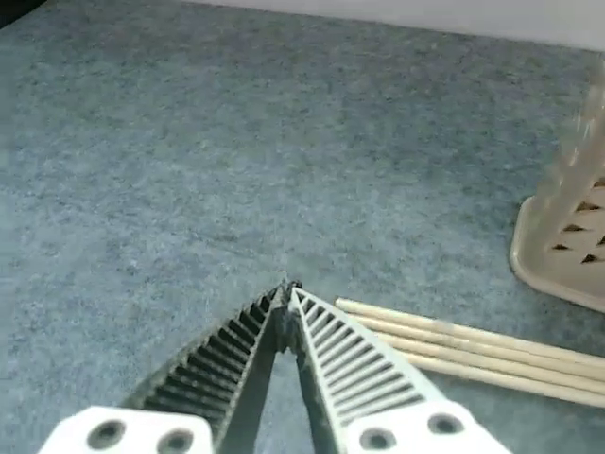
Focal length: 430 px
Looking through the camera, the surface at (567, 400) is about 195 mm away.
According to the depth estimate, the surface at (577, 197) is 186 mm from the camera.
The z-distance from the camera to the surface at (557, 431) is 187 mm.
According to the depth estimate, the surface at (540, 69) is 369 mm from the camera.
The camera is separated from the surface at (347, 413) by 81 mm.
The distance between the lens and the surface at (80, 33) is 441 mm.
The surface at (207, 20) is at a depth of 449 mm.
